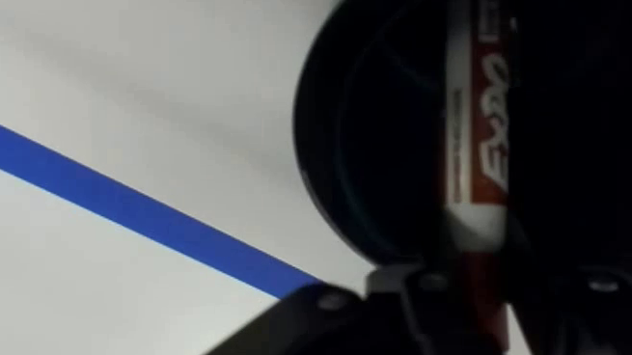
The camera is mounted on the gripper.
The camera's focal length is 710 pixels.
Question: What's the camera-distance offset of the surface at (108, 342) beyond the surface at (312, 314) in inches? Format: JSON
Answer: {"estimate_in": 9.9}

Question: Camera-wise, the surface at (592, 268) or the surface at (219, 28), which is closer? Format: JSON
Answer: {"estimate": "surface at (592, 268)"}

Question: nearer the camera? the surface at (168, 303) or the surface at (79, 36)
Format: JSON
Answer: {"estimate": "surface at (79, 36)"}

Question: is the camera less than 25 in away from the surface at (12, 259)
Format: JSON
Answer: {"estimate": true}

Question: How far apart are the surface at (312, 314) and the surface at (108, 342) in real space, point to point in inches? Format: JSON
Answer: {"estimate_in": 11.0}

